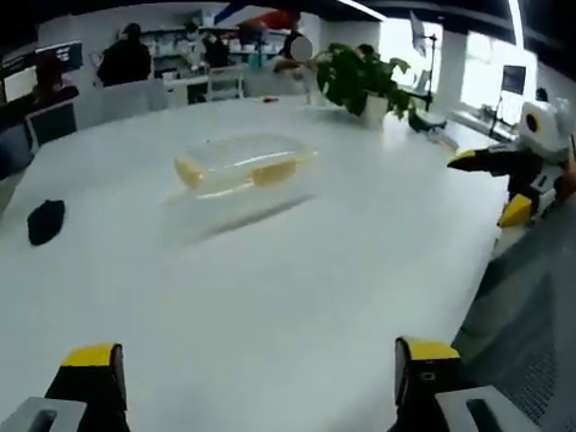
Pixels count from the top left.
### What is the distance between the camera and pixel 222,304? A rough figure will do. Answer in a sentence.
Pixel 222,304 sits 21cm from the camera.

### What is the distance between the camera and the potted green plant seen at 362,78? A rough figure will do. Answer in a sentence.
The potted green plant seen at 362,78 sits 72cm from the camera.

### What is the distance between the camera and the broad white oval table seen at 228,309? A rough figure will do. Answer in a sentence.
The broad white oval table seen at 228,309 sits 21cm from the camera.

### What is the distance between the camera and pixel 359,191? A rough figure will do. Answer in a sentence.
Pixel 359,191 sits 42cm from the camera.

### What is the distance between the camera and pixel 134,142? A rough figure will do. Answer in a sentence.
Pixel 134,142 sits 58cm from the camera.

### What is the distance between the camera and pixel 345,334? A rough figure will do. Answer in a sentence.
Pixel 345,334 sits 20cm from the camera.

